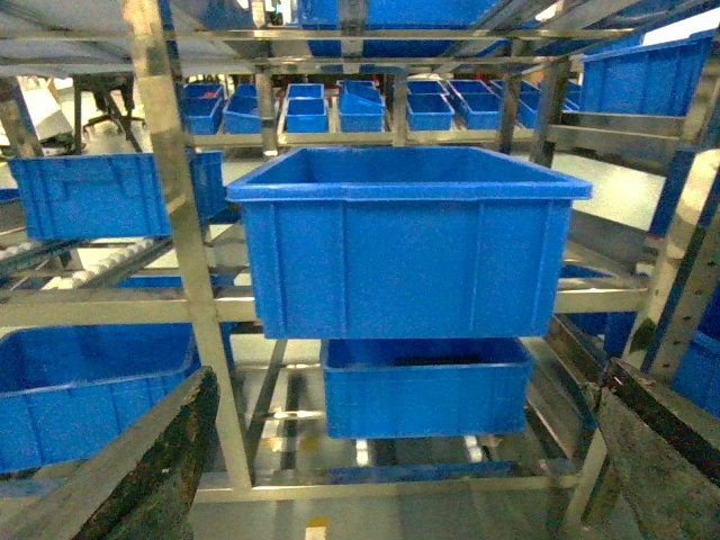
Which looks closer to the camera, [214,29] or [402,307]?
[402,307]

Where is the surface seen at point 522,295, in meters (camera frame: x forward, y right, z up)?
(0.479, 0.157, -0.013)

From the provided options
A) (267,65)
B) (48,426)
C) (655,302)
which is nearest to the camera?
(655,302)

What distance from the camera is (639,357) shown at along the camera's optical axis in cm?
72.5

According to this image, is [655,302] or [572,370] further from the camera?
[572,370]

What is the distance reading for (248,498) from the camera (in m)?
0.841

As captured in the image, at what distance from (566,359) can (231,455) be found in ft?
2.688

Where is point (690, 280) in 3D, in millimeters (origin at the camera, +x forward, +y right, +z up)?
(699, 489, 4)

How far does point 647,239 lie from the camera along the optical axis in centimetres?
66.4

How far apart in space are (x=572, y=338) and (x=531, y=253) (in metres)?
0.755

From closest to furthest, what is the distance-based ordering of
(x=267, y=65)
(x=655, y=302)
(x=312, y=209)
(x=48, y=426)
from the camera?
(x=312, y=209)
(x=655, y=302)
(x=48, y=426)
(x=267, y=65)

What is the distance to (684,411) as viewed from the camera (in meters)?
0.079

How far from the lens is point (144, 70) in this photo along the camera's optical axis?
49.4 cm

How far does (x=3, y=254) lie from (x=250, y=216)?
708 millimetres

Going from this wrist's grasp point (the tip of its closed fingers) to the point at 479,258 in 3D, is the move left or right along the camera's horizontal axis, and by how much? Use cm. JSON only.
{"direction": "right", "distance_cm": 9.9}

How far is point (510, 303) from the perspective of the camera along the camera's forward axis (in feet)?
1.582

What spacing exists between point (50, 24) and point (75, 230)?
1.318 ft

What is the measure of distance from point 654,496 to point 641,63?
1195mm

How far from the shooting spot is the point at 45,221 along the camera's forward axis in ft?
2.900

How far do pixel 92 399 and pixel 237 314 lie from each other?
0.424 m

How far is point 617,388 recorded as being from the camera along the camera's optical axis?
0.093m

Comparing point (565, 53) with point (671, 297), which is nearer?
point (671, 297)

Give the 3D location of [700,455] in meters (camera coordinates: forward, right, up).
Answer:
(0.073, 0.053, -0.028)

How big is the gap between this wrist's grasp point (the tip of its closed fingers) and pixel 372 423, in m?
0.864

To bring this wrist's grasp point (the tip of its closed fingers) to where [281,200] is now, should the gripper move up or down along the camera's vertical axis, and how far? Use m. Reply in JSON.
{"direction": "up", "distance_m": 0.100}

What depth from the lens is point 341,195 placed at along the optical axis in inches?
16.38

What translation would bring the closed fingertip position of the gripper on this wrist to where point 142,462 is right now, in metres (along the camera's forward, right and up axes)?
(-0.029, -0.045, -0.006)
